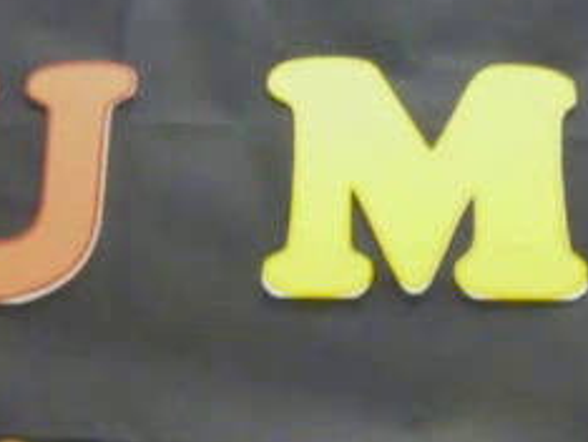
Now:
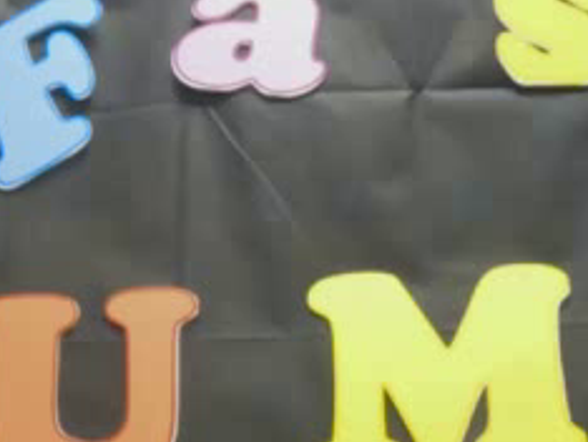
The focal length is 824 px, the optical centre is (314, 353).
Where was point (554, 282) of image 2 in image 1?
[558, 89]
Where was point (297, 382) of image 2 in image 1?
[248, 178]
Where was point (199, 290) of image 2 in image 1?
[139, 66]
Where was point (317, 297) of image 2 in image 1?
[279, 81]
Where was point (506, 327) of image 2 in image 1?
[500, 133]
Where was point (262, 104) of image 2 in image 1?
out of view
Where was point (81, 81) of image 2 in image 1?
out of view
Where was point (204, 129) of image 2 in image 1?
out of view
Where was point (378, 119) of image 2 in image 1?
out of view
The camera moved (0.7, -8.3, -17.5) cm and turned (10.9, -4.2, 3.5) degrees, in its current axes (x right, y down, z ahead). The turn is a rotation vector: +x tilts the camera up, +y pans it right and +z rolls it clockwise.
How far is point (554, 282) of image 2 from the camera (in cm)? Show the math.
In image 1: (558, 89)
Lens distortion: too large to triangulate
Depth: about 107.0 cm
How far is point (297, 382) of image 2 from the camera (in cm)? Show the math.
In image 1: (248, 178)
Lens distortion: too large to triangulate
Depth: about 104.6 cm
